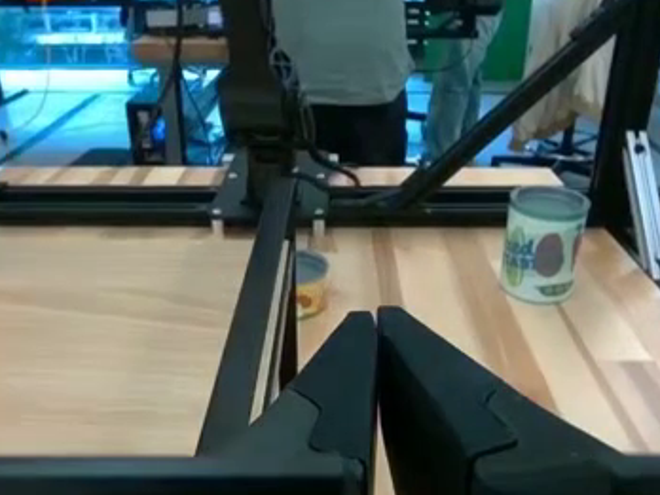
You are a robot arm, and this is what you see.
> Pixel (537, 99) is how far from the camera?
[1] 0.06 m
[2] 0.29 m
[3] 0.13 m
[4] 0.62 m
[4] 0.62 m
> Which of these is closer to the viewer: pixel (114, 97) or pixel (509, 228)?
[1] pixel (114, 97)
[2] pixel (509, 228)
[2] pixel (509, 228)
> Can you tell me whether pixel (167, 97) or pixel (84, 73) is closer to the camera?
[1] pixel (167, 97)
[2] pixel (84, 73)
[1] pixel (167, 97)
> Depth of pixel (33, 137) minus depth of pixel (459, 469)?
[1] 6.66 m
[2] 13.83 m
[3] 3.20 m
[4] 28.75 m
[3] 3.20 m
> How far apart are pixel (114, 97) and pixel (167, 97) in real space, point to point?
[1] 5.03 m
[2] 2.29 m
[2] 2.29 m
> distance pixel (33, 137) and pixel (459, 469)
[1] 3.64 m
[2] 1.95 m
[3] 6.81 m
[1] 3.64 m
